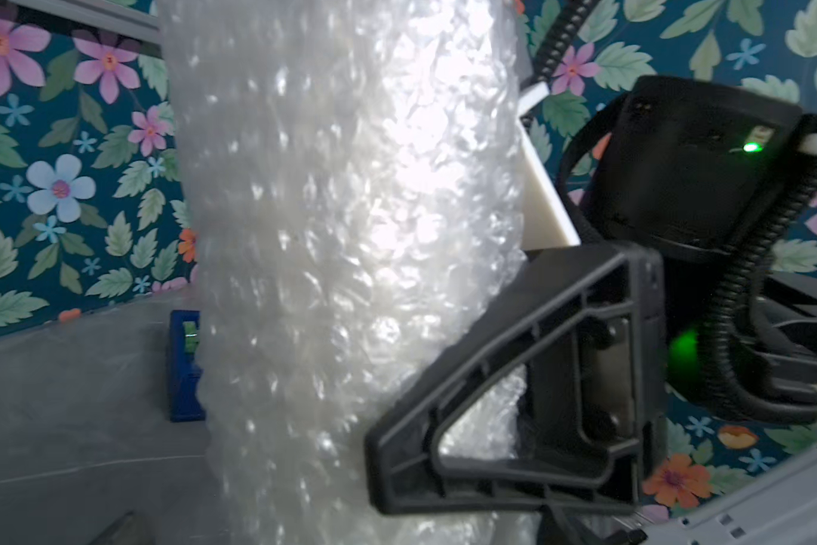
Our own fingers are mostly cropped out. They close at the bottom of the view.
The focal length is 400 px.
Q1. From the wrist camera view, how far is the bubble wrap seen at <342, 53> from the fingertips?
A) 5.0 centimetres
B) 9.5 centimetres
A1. B)

